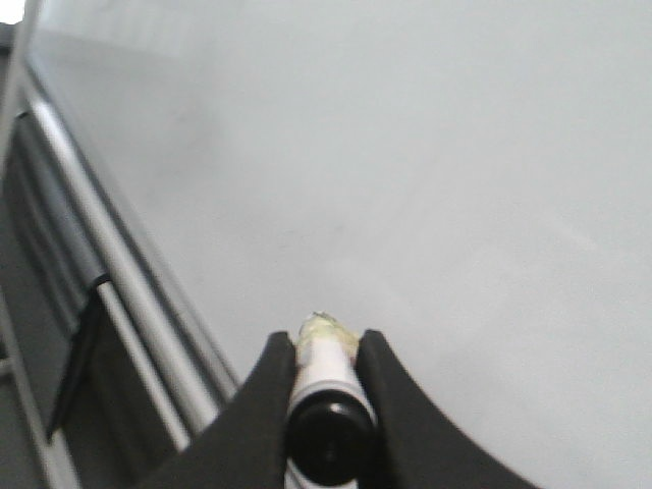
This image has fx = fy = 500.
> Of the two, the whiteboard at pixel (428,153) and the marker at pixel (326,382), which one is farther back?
whiteboard
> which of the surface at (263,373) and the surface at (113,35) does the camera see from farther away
surface at (113,35)
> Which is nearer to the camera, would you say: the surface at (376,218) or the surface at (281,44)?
surface at (376,218)
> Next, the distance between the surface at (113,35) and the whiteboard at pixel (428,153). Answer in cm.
42.5
